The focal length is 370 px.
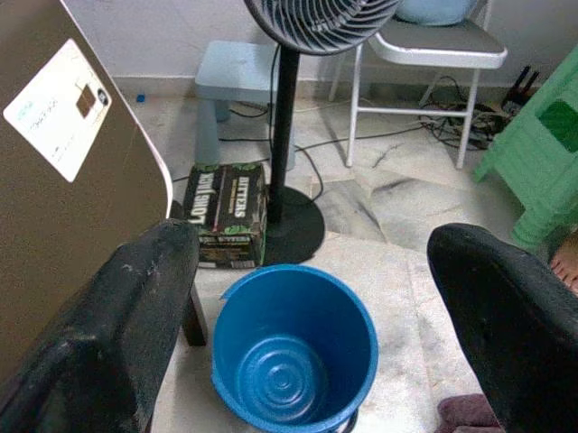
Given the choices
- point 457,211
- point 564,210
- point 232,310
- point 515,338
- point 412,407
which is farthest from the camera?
point 457,211

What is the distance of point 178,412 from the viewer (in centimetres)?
71.6

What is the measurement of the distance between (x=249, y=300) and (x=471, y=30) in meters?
1.040

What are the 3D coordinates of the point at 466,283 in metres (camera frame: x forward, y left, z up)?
(0.084, -0.040, -0.015)

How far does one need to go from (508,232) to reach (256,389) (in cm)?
86.4

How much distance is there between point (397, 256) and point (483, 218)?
13.52 inches

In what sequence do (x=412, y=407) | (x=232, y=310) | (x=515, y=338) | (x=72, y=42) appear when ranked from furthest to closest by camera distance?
(x=412, y=407) > (x=232, y=310) > (x=72, y=42) > (x=515, y=338)

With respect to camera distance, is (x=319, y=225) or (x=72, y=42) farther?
(x=319, y=225)

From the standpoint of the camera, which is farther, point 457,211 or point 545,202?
point 457,211

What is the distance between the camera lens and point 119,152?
0.934 feet

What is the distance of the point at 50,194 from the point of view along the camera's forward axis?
0.206m

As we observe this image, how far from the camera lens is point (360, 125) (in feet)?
4.493

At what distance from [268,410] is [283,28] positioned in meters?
0.685

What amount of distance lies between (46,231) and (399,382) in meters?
0.780

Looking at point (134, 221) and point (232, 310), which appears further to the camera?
point (232, 310)

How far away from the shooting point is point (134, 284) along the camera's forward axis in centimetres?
6.4

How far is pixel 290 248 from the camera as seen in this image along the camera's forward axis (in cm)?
96.4

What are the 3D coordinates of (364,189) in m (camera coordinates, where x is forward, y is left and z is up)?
(1.154, -0.234, 0.086)

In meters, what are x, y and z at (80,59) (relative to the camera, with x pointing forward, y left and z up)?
(0.258, 0.147, 0.112)

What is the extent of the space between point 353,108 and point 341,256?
485mm

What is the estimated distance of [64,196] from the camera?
21.7 cm

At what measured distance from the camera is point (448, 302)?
94 mm

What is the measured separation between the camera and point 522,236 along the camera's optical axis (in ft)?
3.444
